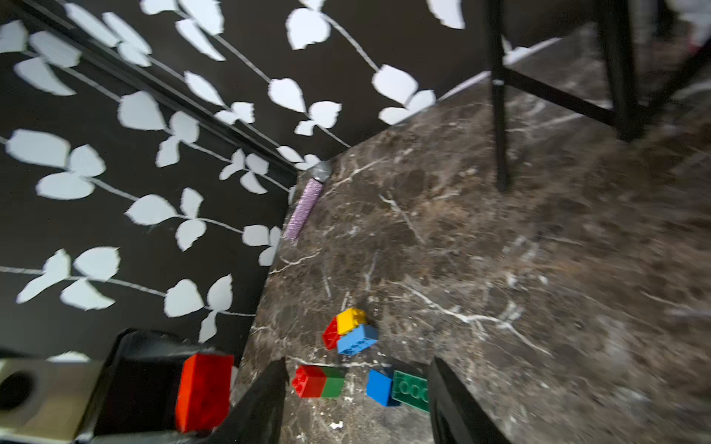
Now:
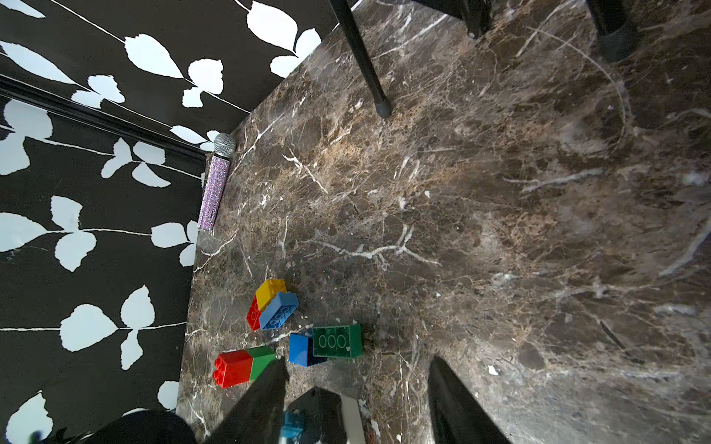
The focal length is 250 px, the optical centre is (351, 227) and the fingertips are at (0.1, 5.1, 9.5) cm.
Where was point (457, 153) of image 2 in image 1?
[584, 249]
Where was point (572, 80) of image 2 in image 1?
out of view
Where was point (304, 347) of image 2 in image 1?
[386, 388]
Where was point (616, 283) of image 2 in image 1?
out of view
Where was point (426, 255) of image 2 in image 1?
[533, 340]
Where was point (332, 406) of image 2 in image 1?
out of view
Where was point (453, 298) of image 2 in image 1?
[564, 395]
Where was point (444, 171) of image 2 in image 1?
[567, 263]
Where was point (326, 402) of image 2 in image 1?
out of view
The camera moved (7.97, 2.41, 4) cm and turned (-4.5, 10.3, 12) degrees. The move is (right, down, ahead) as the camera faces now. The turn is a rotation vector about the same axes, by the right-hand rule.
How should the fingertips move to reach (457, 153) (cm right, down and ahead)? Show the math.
Match in image 1: (584, 249)
Lens distortion: small
Corrected for the turn = (584, 249) rotated by (4.5, -10.3, -12) degrees = (510, 190)
Parallax in x = 510 − 457 = 53 px
Pixels from centre = 510 − 351 = 159 px
Depth = (focal length × move right − pixels from centre × move ahead) / parallax = (250 × 7.97 − 159 × 4) / 53 = (1992.5 − 636) / 53 = 1356.5 / 53 = 25.6 cm
Right of the camera ≈ 10.8 cm
Down from the camera ≈ -7.1 cm
Offset = (right, down, depth) − fingertips = (10.8, -7.1, 25.6) − (0.1, 5.1, 9.5) = (10.7, -12.2, 16.1) cm
Is that point where the fingertips would close? no
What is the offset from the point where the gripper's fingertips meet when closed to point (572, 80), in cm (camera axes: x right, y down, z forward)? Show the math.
Match in image 1: out of view, so can't triangulate
Depth by eye ≈ 19.6 cm
Right of the camera ≈ 17.4 cm
Down from the camera ≈ -10.9 cm
Offset = (right, down, depth) − fingertips = (17.4, -10.9, 19.6) − (0.1, 5.1, 9.5) = (17.3, -16.0, 10.1) cm
Is that point where the fingertips would close? no
